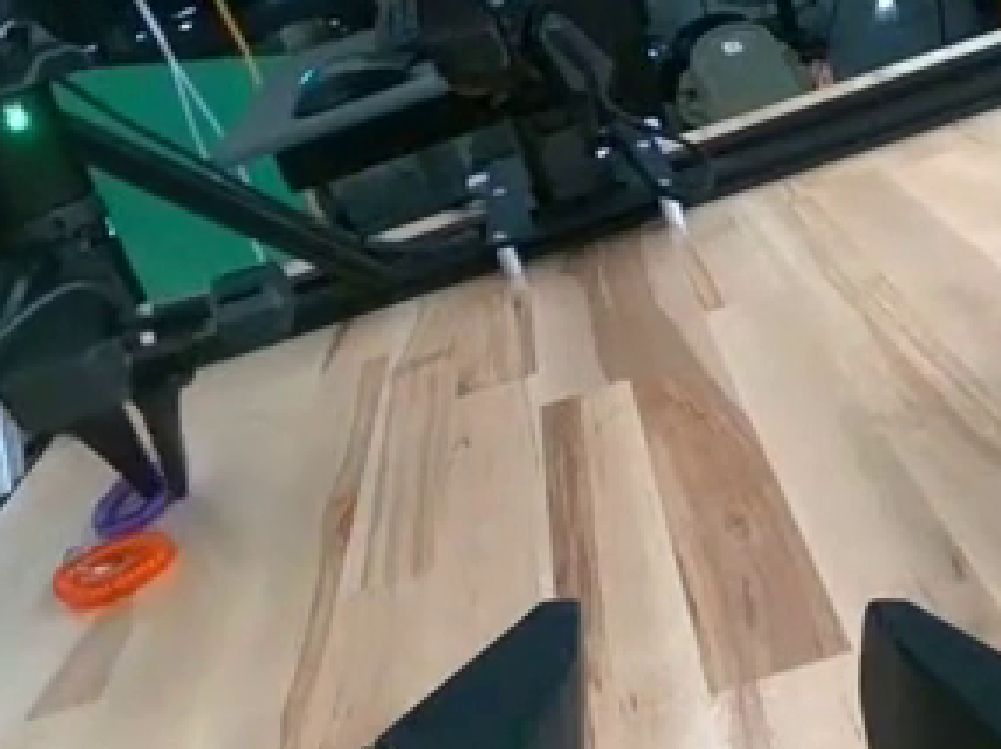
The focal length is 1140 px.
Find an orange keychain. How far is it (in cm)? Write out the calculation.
Location: (103, 575)
Endpoints: (58, 590), (177, 550)
Size in pixels = sqrt((177 - 58)^2 + (590 - 550)^2) = 126 px
Real size: about 5.7 cm
Distance = focal length * real size / size in pixels = 1140 * 5.7 / 126 = 51.6 cm
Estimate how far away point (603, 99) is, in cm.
70.7
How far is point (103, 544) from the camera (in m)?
0.538
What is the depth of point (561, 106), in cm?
70.5
